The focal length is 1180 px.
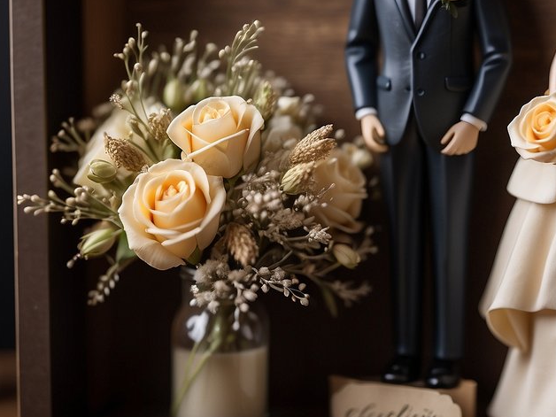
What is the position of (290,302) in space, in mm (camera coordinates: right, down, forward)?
(12, 88, 1114)

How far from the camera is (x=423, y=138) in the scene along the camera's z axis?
3.25 feet

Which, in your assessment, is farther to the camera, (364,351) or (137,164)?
(364,351)

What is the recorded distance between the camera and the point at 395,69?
3.23ft

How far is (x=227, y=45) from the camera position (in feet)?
3.58

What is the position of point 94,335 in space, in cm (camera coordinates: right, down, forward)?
(-16, 11, 107)

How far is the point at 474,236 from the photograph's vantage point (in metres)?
1.07

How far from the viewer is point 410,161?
1.01 meters

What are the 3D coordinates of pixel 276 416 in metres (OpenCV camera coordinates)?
(0.00, 0.19, 1.08)

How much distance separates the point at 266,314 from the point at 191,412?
0.34 feet

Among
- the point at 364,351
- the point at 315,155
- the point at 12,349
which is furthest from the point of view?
the point at 12,349

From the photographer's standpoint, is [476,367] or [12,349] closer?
[476,367]

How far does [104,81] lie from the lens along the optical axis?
1.06 metres

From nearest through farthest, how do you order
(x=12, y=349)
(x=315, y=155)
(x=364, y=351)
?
1. (x=315, y=155)
2. (x=364, y=351)
3. (x=12, y=349)

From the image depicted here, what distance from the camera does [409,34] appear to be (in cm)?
97

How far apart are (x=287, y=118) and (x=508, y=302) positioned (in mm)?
244

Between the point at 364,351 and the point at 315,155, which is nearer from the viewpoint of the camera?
the point at 315,155

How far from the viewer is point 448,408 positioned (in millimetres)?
965

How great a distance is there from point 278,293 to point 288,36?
0.78ft

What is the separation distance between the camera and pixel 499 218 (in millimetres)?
1063

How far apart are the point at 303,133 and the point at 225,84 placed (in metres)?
0.08

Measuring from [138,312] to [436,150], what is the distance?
0.34 meters

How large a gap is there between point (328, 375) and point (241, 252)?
9.7 inches
